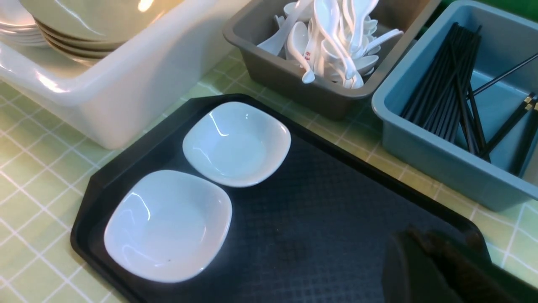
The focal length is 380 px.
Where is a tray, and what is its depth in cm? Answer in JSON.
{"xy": [316, 219], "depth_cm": 45.0}
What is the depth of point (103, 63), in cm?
42.0
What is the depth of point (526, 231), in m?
0.434
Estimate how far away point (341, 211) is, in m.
0.455
